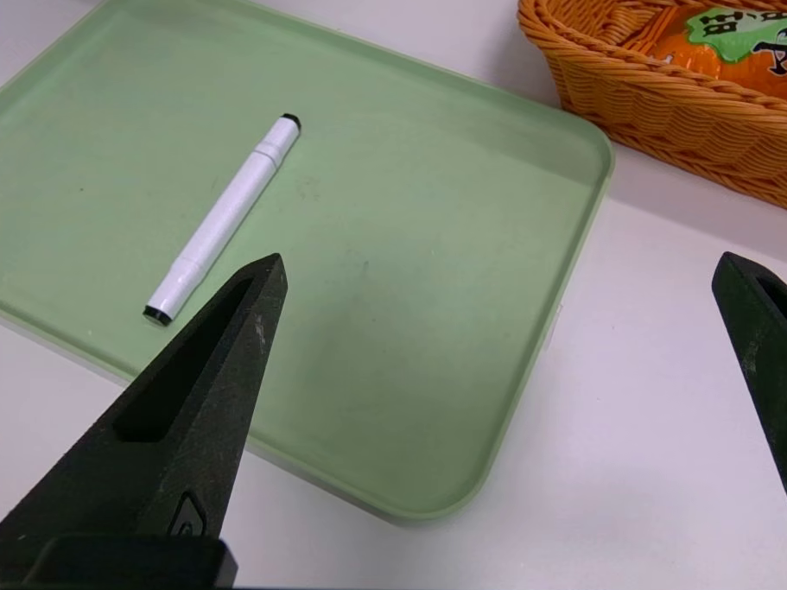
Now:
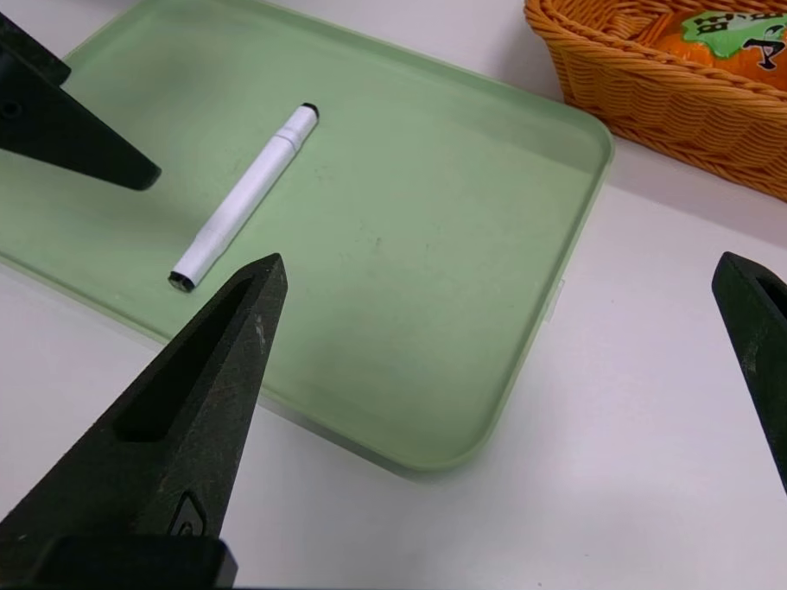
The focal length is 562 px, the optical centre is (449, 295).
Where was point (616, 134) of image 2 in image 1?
[616, 141]
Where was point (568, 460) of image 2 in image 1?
[568, 503]
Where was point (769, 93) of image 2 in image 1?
[781, 108]
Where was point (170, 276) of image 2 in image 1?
[145, 311]
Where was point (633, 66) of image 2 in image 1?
[635, 78]
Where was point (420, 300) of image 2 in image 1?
[411, 329]
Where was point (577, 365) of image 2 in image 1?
[576, 398]
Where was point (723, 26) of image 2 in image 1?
[731, 26]
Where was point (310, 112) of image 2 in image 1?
[291, 124]
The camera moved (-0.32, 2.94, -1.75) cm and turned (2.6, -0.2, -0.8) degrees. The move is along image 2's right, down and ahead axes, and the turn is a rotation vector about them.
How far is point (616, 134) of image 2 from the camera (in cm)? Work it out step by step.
In image 1: (616, 141)
Lens distortion: small
Corrected for the turn = (616, 141) rotated by (-2.6, 0.2, 0.8) degrees = (618, 170)
Disparity in y = 170 - 134 = 36 px
Pixels from centre = 170 - 295 = -125 px
Depth = (focal length * move down - pixels from centre * move ahead) / disparity = (562 * 2.94 - (-125) * (-1.75)) / 36 = (1652.28 - 218.75) / 36 = 1433.53 / 36 = 39.8 cm
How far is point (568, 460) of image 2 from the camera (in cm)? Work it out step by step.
In image 1: (568, 503)
Lens distortion: small
Corrected for the turn = (568, 503) rotated by (-2.6, 0.2, 0.8) degrees = (569, 534)
Disparity in y = 534 - 460 = 74 px
Pixels from centre = 534 - 295 = 239 px
Depth = (focal length * move down - pixels from centre * move ahead) / disparity = (562 * 2.94 - 239 * (-1.75)) / 74 = (1652.28 - (-418.25)) / 74 = 2070.53 / 74 = 28.0 cm
